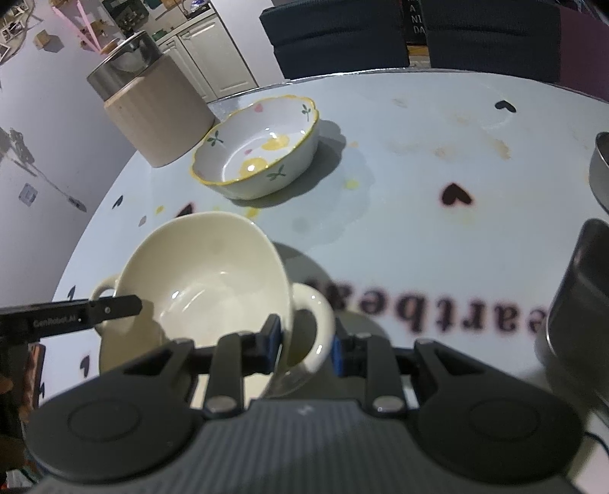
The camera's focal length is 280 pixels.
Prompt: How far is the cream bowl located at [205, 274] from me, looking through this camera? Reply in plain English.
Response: Close to 8.3 in.

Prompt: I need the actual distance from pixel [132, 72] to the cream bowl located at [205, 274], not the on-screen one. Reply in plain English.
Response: I'd say 12.6 in.

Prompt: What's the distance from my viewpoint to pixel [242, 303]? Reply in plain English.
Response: It's roughly 7.6 in from the lens.

